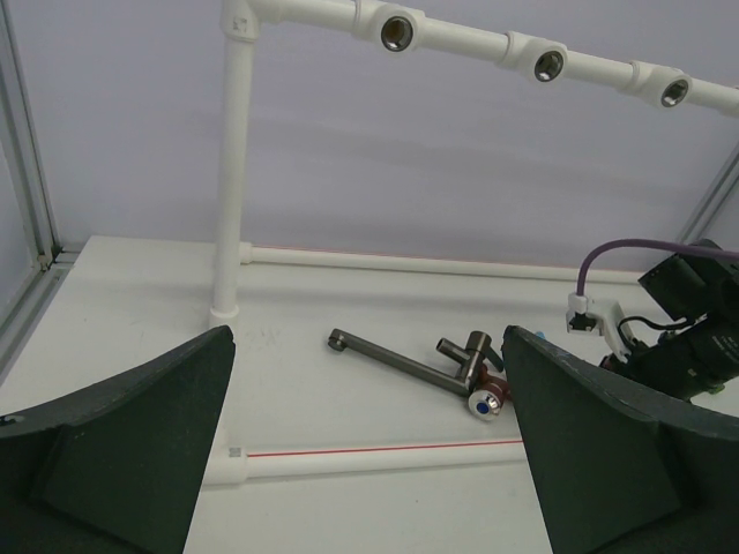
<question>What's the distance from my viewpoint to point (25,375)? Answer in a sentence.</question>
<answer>The estimated depth of point (25,375) from the camera is 48.1 centimeters.</answer>
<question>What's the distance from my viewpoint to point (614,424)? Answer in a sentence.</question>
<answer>The estimated depth of point (614,424) from the camera is 8.3 centimeters.</answer>
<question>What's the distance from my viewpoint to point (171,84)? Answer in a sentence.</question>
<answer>The estimated depth of point (171,84) from the camera is 61.1 centimeters.</answer>
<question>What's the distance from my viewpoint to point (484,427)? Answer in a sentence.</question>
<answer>The estimated depth of point (484,427) from the camera is 54.3 centimeters.</answer>
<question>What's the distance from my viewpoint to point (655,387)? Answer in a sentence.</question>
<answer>The estimated depth of point (655,387) from the camera is 44.2 centimeters.</answer>
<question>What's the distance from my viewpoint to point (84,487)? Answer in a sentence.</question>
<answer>The estimated depth of point (84,487) from the camera is 7.5 centimeters.</answer>
